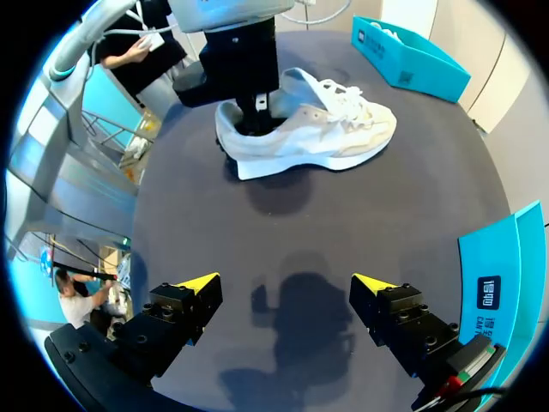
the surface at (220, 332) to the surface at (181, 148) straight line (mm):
365
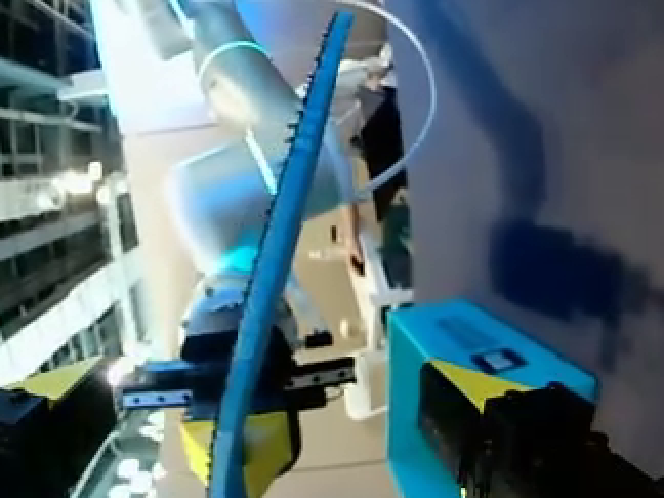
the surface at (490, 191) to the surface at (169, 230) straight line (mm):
2097
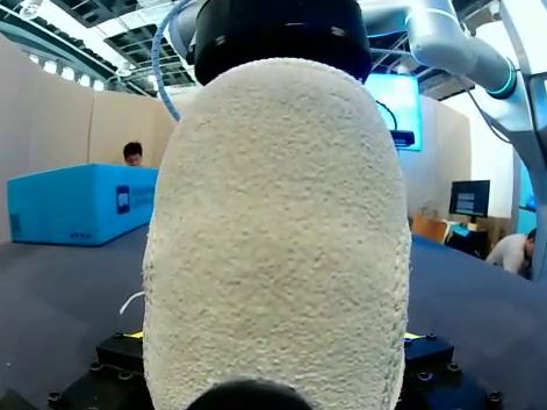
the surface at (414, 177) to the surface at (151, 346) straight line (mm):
2464
